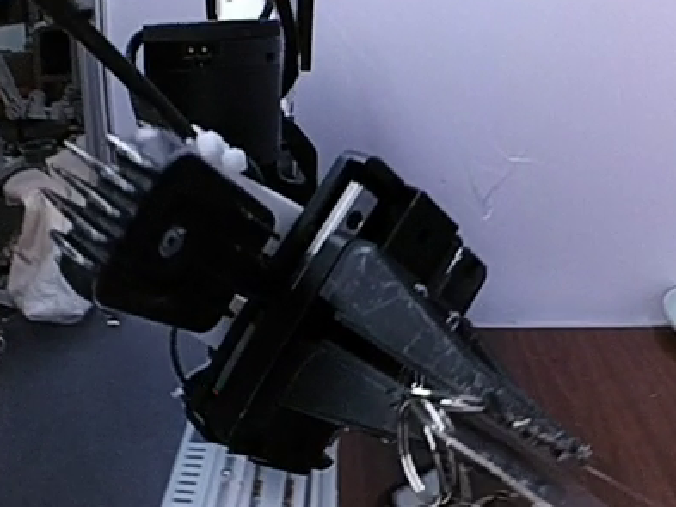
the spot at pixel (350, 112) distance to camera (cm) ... 70.9
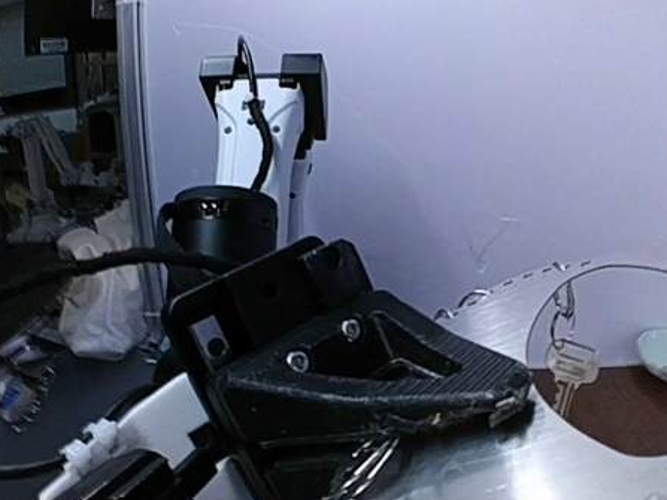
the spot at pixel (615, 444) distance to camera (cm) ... 53.4
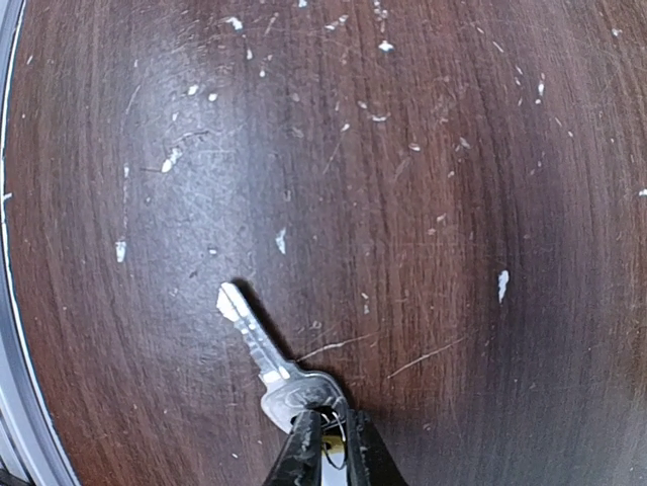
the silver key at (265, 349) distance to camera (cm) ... 9.4
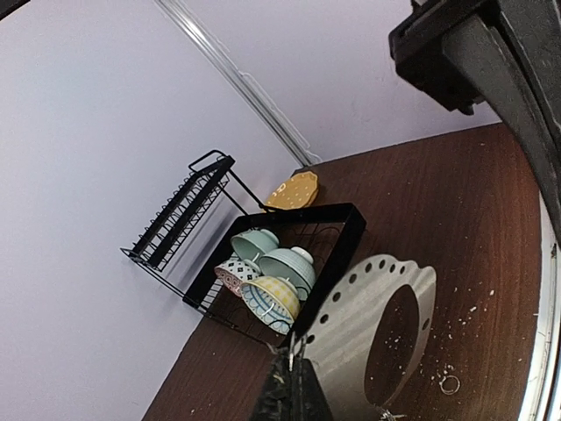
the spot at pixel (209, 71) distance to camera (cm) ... 77.7
